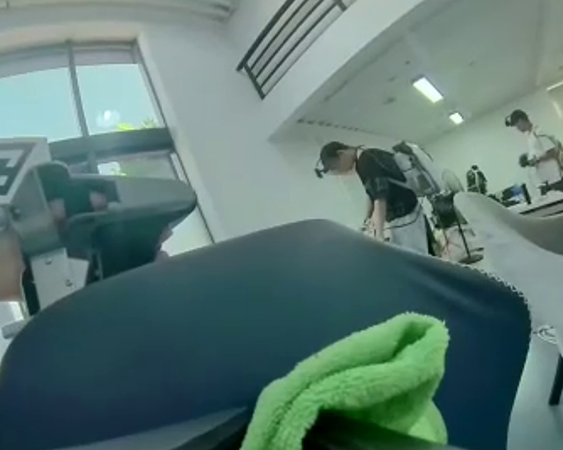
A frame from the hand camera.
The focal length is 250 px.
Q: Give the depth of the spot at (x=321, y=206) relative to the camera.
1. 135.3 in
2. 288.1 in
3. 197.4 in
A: 1
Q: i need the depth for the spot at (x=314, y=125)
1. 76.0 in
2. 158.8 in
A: 2
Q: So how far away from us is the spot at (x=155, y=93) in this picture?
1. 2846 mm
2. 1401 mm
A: 1
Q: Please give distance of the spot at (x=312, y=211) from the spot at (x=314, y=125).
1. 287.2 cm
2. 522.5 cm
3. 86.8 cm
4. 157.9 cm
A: 4
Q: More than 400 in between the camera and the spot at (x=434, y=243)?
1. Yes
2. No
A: 2
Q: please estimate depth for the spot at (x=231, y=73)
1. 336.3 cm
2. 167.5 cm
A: 1
